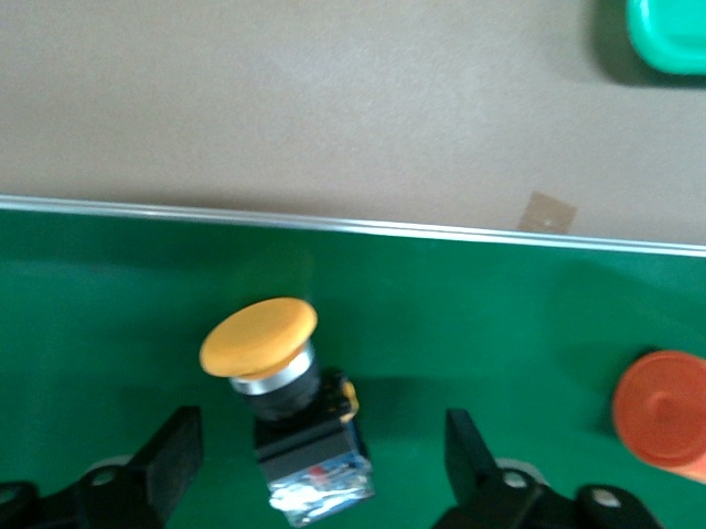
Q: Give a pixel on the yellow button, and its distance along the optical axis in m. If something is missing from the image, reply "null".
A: (289,414), 0.158 m
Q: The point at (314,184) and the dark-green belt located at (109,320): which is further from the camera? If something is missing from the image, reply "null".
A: The point at (314,184) sits farther back.
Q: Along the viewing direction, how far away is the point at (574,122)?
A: Maybe 0.220 m.
